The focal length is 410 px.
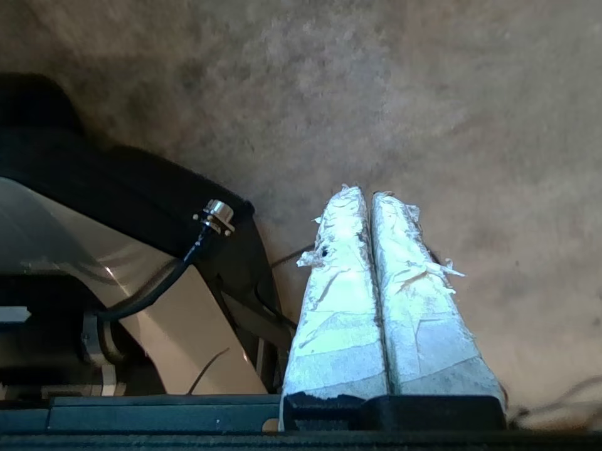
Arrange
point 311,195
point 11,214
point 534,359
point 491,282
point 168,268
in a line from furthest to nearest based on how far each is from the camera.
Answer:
point 534,359 → point 491,282 → point 311,195 → point 168,268 → point 11,214

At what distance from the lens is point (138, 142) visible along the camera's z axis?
0.56 m

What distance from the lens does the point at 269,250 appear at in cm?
68.2

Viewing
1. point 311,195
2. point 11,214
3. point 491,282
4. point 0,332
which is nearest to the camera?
point 11,214

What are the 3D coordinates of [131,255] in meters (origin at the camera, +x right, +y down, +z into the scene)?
(-0.144, 0.026, 0.358)

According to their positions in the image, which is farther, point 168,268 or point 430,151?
point 430,151

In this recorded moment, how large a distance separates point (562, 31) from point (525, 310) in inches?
20.77

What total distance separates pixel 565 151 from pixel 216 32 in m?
0.50

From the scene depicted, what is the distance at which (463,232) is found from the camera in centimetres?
64.6

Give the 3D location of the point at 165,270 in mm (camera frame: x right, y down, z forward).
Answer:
(-121, 41, 376)

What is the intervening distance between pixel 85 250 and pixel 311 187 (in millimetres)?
322

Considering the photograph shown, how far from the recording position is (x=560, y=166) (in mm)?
565

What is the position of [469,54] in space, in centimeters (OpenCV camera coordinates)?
(20.4, -20.6, 47.3)

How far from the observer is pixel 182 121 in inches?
21.22

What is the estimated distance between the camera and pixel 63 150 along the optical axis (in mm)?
351

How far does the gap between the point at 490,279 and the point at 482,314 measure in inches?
3.98

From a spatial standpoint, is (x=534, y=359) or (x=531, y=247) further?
(x=534, y=359)

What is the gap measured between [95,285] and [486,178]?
516 mm

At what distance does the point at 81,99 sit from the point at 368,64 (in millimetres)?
359

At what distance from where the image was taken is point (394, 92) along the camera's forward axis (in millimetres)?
505

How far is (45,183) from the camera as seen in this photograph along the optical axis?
1.041 ft

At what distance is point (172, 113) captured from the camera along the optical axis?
534 millimetres

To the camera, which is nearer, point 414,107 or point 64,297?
point 64,297
